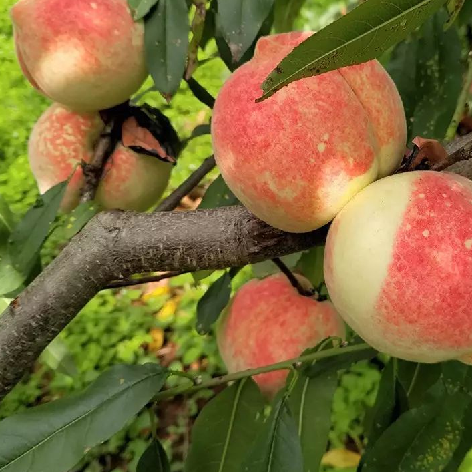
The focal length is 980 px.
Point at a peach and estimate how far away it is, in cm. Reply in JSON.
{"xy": [306, 137], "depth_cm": 37.3}
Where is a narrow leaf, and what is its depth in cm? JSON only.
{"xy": [390, 11], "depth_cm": 30.9}
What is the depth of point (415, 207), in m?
0.361
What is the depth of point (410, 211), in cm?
36.1
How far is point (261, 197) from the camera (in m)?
0.373
